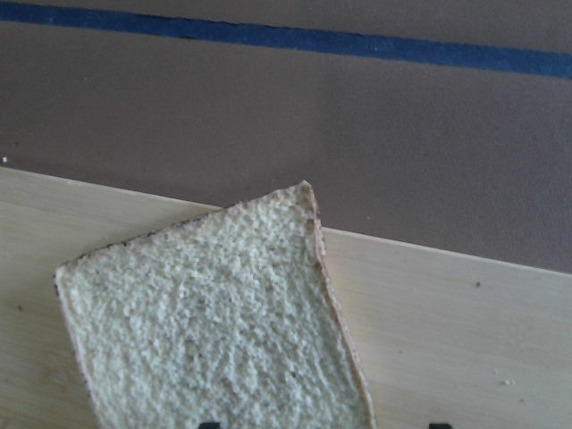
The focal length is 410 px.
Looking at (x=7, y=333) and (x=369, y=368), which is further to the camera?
(x=7, y=333)

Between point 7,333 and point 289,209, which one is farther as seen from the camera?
point 7,333

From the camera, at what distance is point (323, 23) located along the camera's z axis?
0.618ft

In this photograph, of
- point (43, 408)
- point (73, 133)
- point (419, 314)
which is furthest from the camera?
point (73, 133)

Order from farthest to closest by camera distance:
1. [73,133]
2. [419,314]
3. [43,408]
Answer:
[73,133] > [43,408] > [419,314]

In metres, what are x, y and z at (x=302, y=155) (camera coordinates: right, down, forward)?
(0.007, -0.025, 0.183)

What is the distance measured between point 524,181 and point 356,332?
0.091 metres

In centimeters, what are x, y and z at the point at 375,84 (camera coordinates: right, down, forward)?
(3.9, -5.7, 18.1)

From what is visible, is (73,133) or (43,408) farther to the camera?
(73,133)

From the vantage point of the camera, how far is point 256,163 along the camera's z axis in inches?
7.33

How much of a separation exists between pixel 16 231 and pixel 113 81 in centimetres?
8.5

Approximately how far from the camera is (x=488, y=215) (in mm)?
168

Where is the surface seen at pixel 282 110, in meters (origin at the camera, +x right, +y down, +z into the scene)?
(-0.002, -0.047, 0.187)

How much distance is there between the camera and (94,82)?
20.4 centimetres

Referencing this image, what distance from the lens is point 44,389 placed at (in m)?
0.181

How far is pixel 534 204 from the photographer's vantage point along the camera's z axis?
165 mm

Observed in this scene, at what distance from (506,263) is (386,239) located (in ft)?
0.148

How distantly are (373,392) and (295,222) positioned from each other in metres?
0.071

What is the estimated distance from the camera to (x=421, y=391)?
0.155 m

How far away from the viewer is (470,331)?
15.5cm

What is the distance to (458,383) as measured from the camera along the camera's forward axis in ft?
0.503

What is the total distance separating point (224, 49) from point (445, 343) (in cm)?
15.9

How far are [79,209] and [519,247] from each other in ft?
0.625
